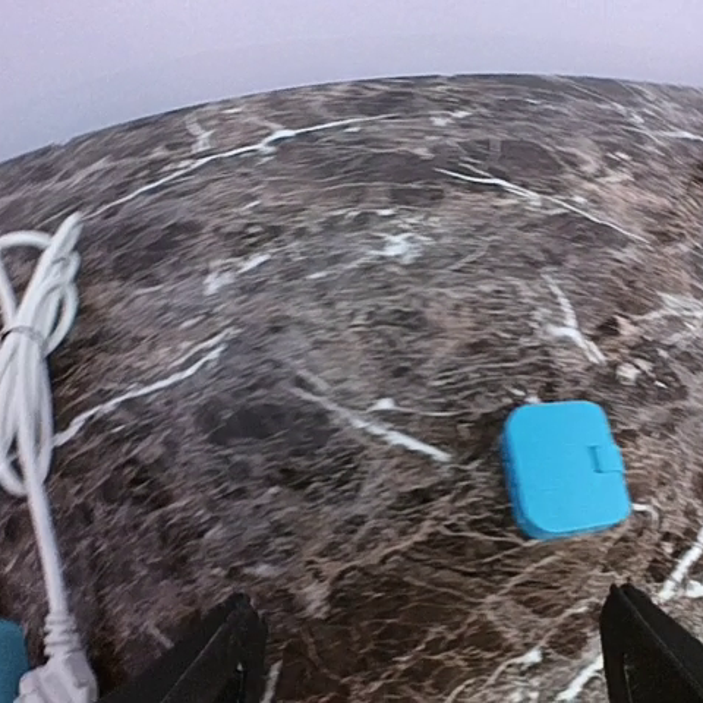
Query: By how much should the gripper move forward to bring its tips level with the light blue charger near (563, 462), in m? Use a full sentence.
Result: Along where the gripper points, the separation between its tips and the light blue charger near (563, 462) is 0.123 m.
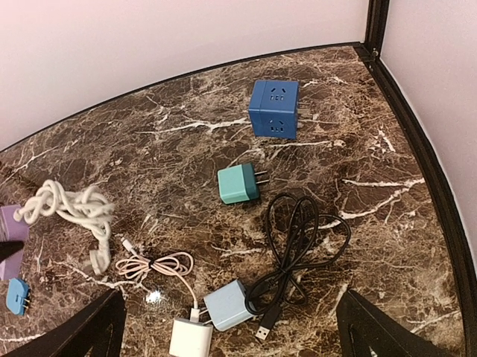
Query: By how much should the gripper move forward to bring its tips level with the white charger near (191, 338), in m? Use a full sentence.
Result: Along where the gripper points, the separation between its tips and the white charger near (191, 338) is 0.076 m.
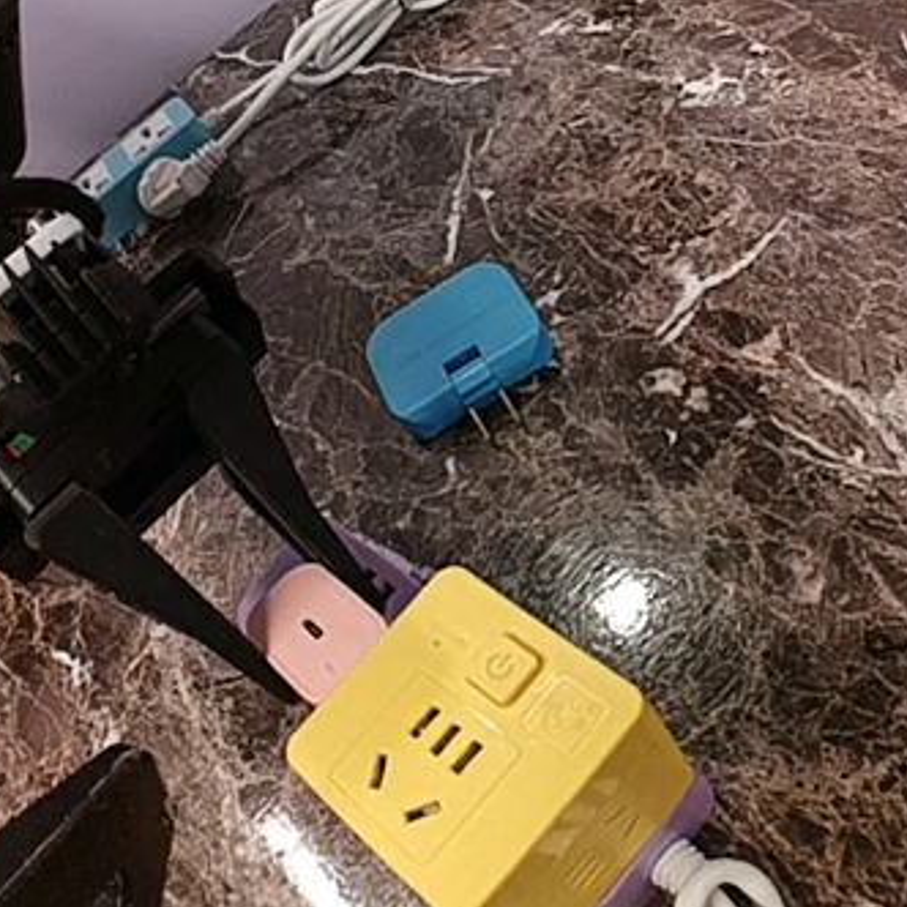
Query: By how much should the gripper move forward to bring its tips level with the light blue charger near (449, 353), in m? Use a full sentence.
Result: Along where the gripper points, the separation between its tips and the light blue charger near (449, 353) is 0.248 m.
